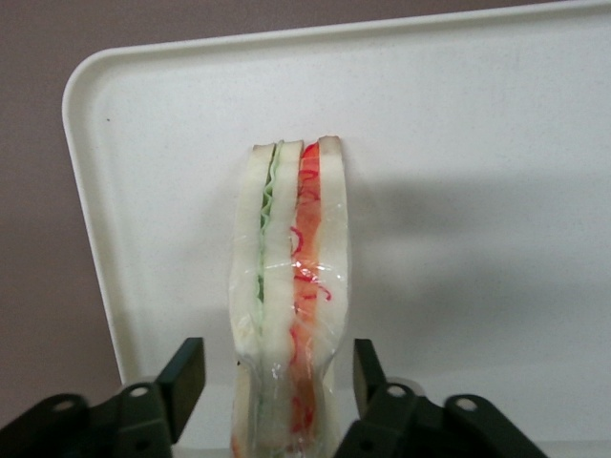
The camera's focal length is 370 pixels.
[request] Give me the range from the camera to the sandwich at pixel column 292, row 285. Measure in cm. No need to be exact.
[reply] 14 cm
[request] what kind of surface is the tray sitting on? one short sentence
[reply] it's sitting on a plain brownish surface.
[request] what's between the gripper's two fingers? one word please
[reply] sandwich
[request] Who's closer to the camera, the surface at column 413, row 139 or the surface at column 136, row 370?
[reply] the surface at column 413, row 139
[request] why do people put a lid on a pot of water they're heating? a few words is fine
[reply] so it boils faster
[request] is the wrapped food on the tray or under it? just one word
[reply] on
